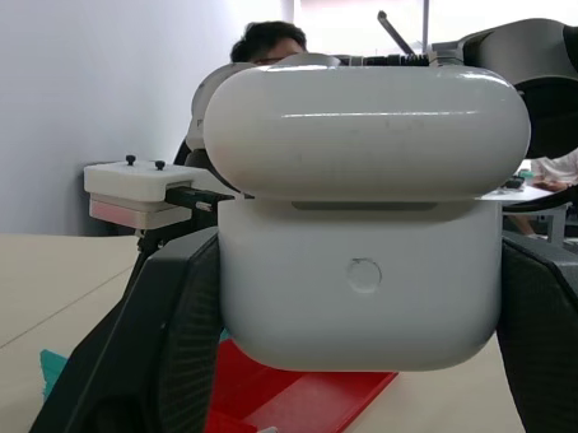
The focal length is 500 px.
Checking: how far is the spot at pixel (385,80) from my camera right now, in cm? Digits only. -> 7.8
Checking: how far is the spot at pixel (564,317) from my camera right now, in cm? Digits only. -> 6.7
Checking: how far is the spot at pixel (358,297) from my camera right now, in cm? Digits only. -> 8.5
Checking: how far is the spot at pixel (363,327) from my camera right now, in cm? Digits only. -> 8.4
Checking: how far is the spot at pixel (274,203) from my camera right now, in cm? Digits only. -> 8.8
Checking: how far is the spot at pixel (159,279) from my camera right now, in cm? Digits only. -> 7.7
